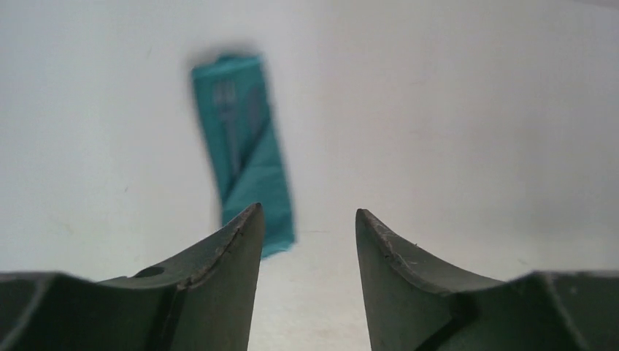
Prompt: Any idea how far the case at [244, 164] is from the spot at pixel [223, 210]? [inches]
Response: Roughly 2.5 inches in a straight line.

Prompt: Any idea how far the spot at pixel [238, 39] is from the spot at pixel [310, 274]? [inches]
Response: Roughly 12.8 inches in a straight line.

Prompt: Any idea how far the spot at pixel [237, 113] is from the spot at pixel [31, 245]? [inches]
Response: Roughly 10.9 inches in a straight line.

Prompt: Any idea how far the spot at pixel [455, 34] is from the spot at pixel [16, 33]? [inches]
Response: Roughly 22.5 inches in a straight line.

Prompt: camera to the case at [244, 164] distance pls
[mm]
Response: Close to 393 millimeters.

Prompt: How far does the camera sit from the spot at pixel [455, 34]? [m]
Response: Maybe 0.483 meters.

